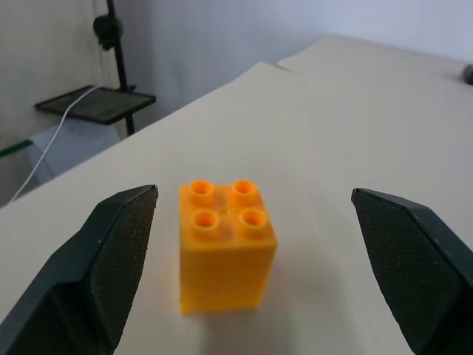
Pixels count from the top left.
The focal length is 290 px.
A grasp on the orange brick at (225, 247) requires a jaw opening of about 3 cm.
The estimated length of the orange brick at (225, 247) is 5 cm.
